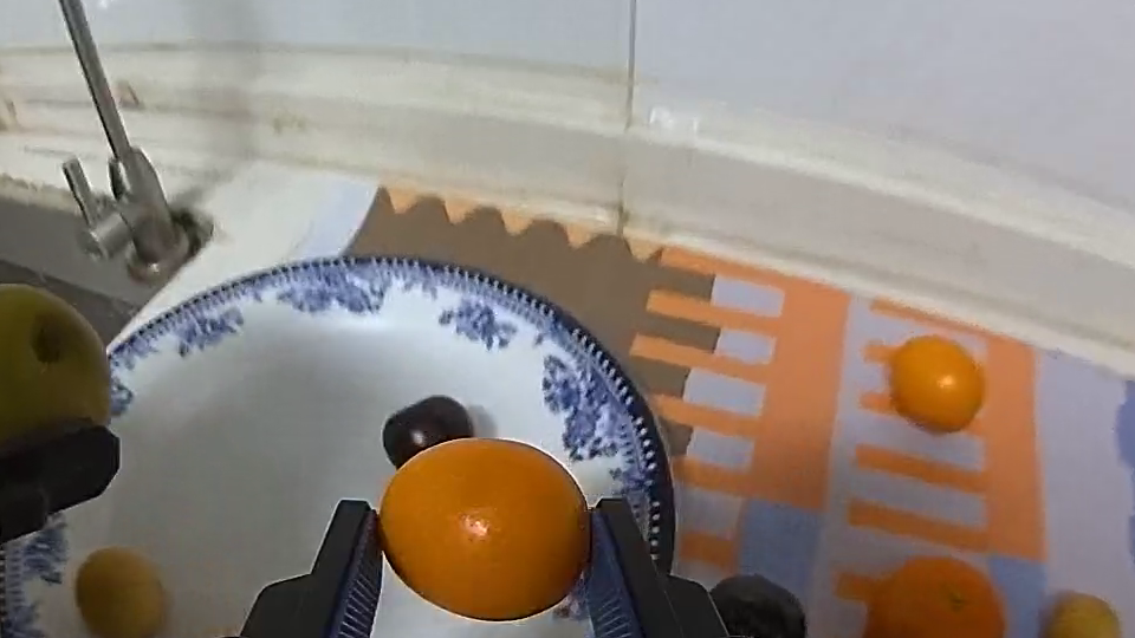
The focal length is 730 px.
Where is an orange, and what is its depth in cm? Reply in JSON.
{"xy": [480, 521], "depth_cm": 10.6}
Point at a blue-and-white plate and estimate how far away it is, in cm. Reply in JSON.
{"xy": [257, 398], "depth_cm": 25.1}
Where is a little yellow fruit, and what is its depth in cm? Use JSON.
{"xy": [1071, 612], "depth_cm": 14.8}
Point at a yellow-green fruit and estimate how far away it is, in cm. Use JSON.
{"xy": [13, 360], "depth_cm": 13.5}
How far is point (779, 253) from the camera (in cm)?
29.5
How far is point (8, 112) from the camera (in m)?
0.466
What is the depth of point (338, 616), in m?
0.084
